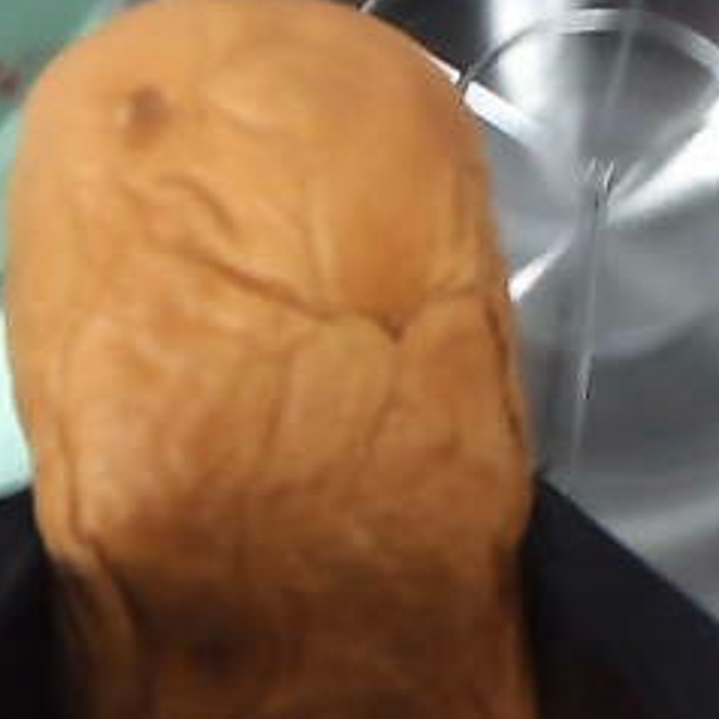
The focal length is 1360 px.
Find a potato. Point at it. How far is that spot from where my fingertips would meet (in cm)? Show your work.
Where the fingertips would meet: at (291, 527), depth ≈ 12.3 cm
Potato: at (276, 418), depth ≈ 10.5 cm
Ahead = object depth - fingertip depth = 10.5 - 12.3 = -1.8 cm
Right of the fingertips ≈ -0.1 cm
Down from the fingertips ≈ -1.3 cm
Straight-line distance = sqrt(ahead^2 + right^2 + down^2) = sqrt((-1.8)^2 + (-0.1)^2 + (-1.3)^2) = 2.2 cm
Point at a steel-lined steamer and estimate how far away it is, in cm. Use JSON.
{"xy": [711, 86], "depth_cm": 24.6}
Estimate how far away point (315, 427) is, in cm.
10.5
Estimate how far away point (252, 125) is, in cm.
11.2
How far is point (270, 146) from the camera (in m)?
0.11
